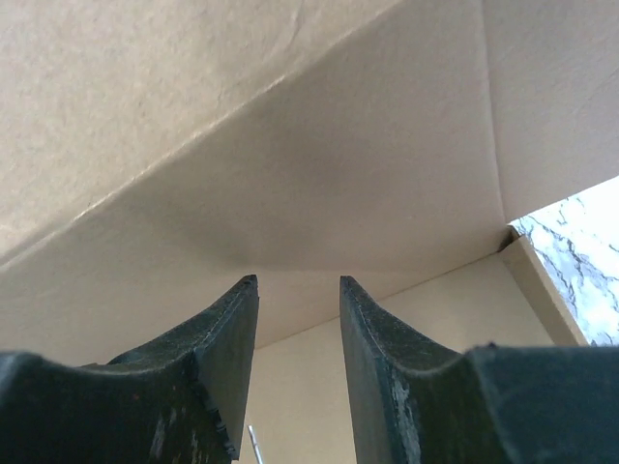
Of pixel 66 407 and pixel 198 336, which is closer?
pixel 66 407

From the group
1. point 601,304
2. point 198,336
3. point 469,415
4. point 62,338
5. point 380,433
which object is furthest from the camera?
point 601,304

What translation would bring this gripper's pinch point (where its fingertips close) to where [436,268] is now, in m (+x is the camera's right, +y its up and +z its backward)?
(0.088, -0.003, -0.103)

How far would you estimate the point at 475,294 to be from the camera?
26.5cm

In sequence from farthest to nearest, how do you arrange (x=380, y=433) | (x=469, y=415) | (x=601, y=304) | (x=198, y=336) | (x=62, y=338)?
(x=601, y=304)
(x=62, y=338)
(x=198, y=336)
(x=380, y=433)
(x=469, y=415)

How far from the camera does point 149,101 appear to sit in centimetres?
8.1

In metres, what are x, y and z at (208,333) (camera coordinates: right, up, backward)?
(-0.024, -0.023, -0.088)

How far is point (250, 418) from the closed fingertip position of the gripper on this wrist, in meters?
0.236

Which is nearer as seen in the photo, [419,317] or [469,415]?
[469,415]

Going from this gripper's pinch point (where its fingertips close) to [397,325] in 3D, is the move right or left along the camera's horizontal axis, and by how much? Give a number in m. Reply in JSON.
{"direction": "right", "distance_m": 0.027}

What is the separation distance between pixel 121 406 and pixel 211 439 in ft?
0.128

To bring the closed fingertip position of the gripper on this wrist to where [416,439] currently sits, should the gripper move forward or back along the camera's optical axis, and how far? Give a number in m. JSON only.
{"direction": "back", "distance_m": 0.099}

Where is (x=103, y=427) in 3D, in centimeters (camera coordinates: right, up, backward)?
(-2.6, -2.4, -4.7)

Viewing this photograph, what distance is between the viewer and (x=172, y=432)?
0.204 ft

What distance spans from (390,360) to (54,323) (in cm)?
14.8

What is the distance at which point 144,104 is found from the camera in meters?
0.082

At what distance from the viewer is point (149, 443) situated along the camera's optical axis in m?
0.057

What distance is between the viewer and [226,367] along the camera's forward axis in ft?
0.307

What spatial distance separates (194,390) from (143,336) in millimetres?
146

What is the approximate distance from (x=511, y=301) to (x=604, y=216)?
7.8 centimetres

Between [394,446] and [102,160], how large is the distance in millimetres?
85

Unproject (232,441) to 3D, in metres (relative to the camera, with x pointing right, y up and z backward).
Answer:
(-0.021, -0.054, -0.099)

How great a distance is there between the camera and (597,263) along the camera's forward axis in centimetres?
23.7

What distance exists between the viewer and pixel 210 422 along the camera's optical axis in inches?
3.16

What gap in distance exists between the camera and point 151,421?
5.6 centimetres

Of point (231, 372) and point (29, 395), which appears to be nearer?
point (29, 395)

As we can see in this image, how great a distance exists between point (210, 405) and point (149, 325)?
12.1 centimetres
